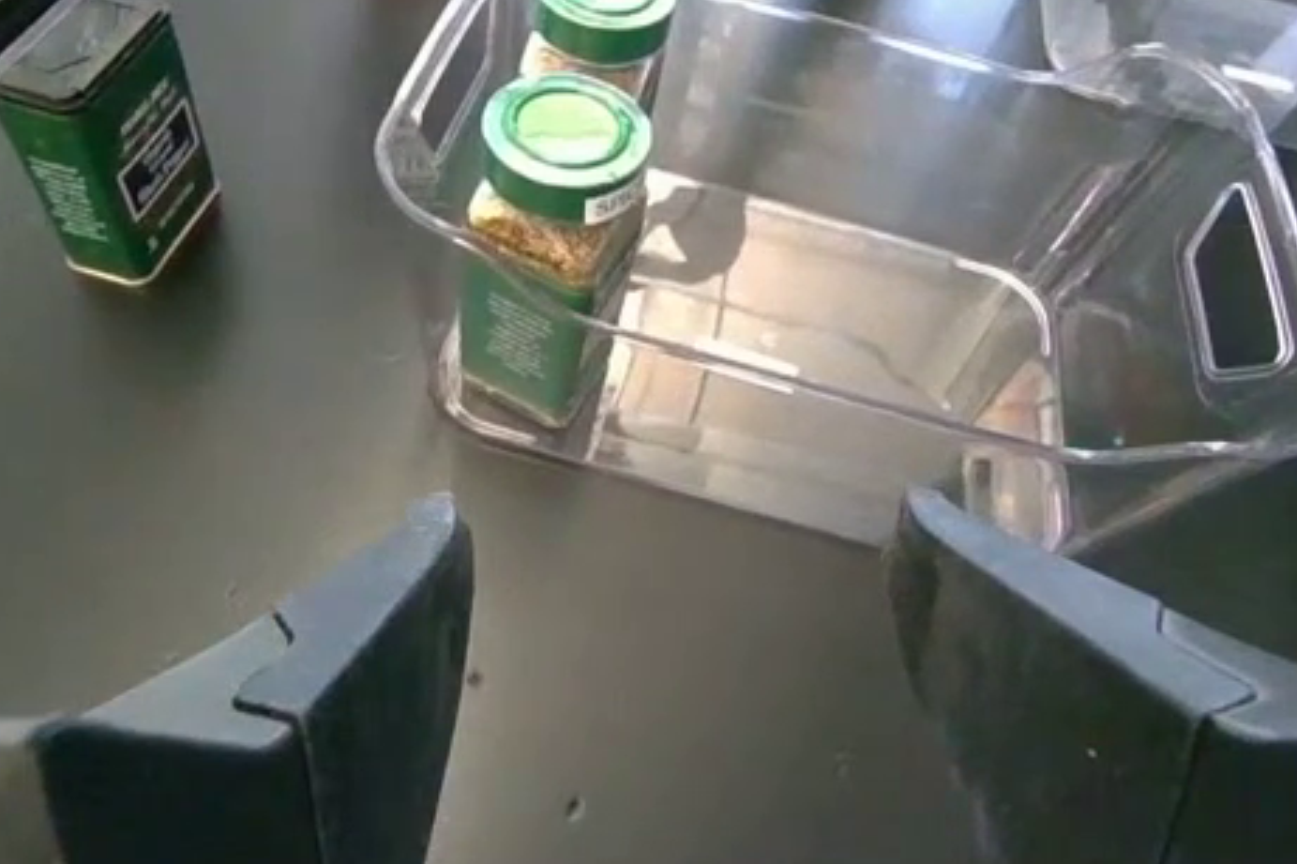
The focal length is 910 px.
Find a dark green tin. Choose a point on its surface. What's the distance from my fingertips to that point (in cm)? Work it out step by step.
Where the fingertips would meet: at (677, 542), depth ≈ 11.0 cm
Dark green tin: at (108, 136), depth ≈ 27.8 cm
Forward = object depth − fingertip depth = 27.8 − 11.0 = 16.8 cm
Right of the fingertips ≈ -15.9 cm
Down from the fingertips ≈ -9.5 cm
Total distance = √(forward² + right² + down²) = √(16.8² + (-15.9)² + (-9.5)²) = 25.0 cm
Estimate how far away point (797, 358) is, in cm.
34.7
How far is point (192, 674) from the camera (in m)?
0.064
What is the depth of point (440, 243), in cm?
24.4
